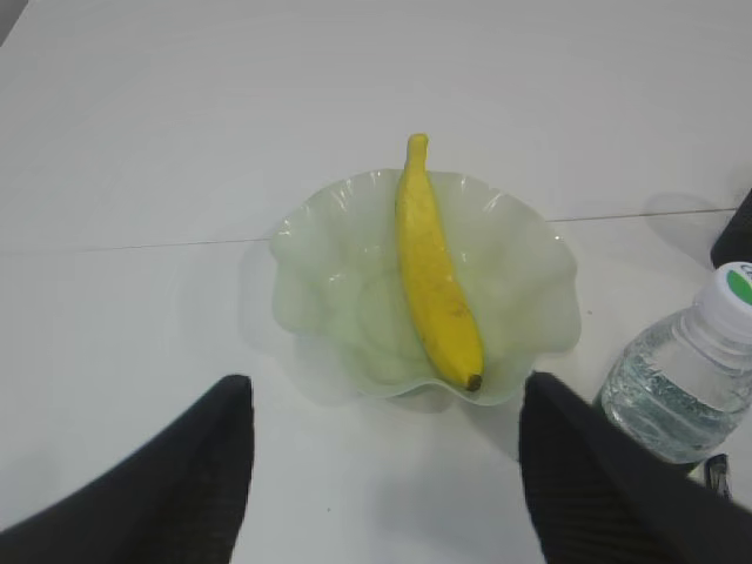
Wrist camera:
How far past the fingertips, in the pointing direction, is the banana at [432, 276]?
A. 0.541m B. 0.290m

B

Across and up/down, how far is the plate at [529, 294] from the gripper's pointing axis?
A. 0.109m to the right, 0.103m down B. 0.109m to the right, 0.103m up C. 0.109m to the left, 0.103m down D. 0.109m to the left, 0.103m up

A

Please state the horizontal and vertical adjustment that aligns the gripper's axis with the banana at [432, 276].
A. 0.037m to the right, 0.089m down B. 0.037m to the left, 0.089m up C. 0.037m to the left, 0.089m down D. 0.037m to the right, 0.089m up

A

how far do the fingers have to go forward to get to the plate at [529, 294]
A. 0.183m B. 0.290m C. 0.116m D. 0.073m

B

